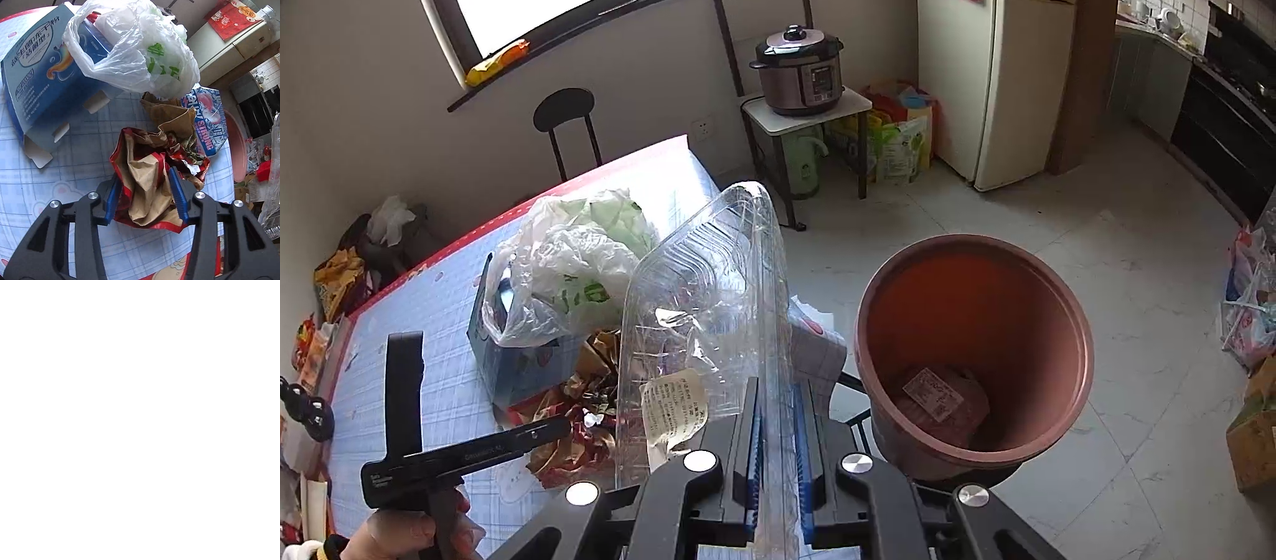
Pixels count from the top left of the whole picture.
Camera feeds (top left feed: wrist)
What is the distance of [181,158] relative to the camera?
128 millimetres

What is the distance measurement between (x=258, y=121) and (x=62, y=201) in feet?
10.998

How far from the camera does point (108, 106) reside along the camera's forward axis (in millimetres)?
165

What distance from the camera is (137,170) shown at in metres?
0.102

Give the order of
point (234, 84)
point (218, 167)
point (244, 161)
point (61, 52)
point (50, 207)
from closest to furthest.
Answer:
1. point (50, 207)
2. point (61, 52)
3. point (218, 167)
4. point (244, 161)
5. point (234, 84)

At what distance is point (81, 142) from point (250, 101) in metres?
3.327

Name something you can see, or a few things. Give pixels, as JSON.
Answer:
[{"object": "blue carton", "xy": [38, 71]}, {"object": "blue checked table", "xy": [6, 172]}, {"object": "white plastic bag", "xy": [141, 49]}]

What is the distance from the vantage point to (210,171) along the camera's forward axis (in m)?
0.190

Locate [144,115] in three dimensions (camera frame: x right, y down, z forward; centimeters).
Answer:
(0.6, -3.4, 18.6)

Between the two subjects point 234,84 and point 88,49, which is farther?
point 234,84

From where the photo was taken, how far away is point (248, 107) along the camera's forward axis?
2.203m

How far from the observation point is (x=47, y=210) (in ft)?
0.185

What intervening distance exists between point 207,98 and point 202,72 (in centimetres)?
137.6

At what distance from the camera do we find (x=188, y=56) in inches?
5.19

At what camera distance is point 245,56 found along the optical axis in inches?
36.69

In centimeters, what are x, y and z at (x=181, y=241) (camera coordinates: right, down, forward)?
(6.0, 15.3, 15.0)

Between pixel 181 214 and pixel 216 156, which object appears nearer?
pixel 181 214

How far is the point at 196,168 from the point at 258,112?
321.4cm
